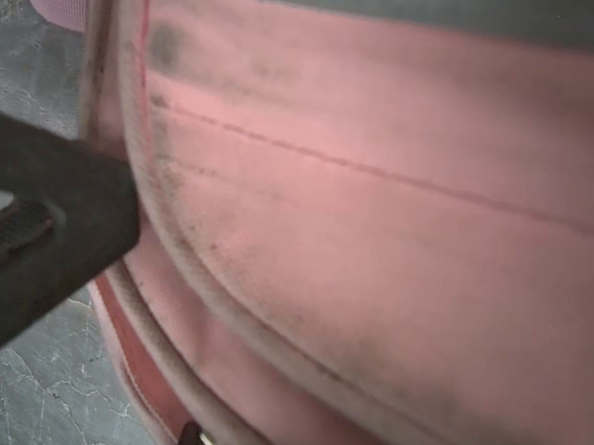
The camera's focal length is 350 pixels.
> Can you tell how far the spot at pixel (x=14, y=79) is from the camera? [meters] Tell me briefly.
Estimated at 0.171 meters.
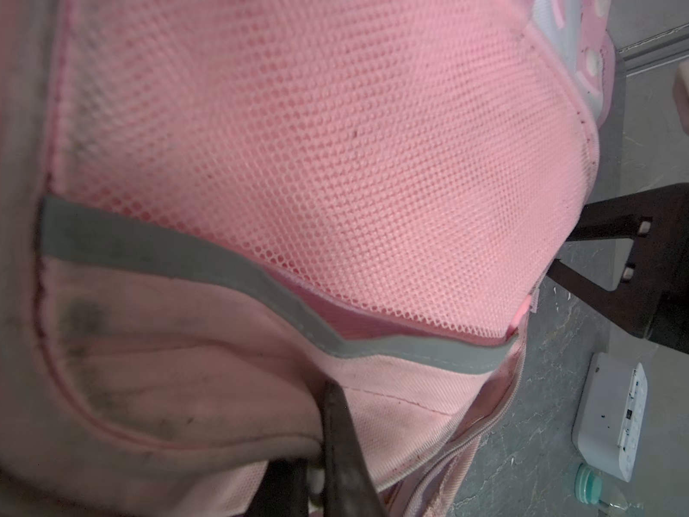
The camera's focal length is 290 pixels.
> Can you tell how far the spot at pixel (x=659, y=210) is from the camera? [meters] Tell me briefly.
Estimated at 0.139 meters.
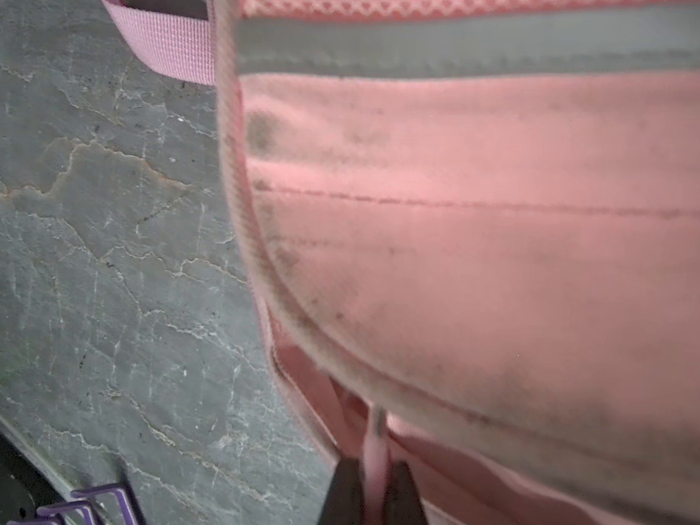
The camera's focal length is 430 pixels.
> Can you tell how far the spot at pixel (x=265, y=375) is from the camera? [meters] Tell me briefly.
Estimated at 0.208 meters.
